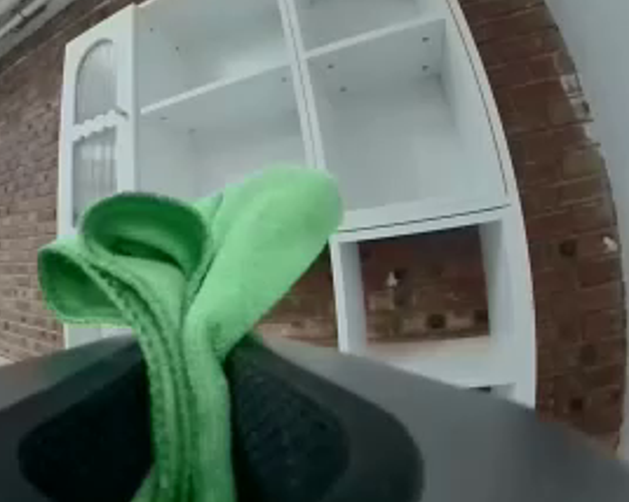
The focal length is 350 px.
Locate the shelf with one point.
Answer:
[341, 102]

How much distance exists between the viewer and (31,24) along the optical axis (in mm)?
1302

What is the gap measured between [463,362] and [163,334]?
0.70 m

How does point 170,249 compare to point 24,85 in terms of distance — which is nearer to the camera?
point 170,249

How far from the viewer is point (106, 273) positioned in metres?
0.09

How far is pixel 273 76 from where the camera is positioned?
0.66 meters

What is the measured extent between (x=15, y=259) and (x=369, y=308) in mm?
1616

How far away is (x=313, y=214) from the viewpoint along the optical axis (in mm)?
115

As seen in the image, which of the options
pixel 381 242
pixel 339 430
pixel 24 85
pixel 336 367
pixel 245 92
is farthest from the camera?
pixel 24 85

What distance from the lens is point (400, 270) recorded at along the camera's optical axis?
0.89m

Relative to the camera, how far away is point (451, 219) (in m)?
0.57

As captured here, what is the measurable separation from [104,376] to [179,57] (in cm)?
108.5

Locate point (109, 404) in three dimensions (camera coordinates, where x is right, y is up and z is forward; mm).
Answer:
(-46, -40, 77)

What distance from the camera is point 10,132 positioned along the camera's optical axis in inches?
54.18

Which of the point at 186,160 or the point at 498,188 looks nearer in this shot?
the point at 498,188

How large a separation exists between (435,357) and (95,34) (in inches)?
46.13

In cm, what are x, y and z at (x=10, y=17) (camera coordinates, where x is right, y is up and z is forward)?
(-160.3, 123.1, 116.0)

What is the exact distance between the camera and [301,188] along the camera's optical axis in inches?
4.48
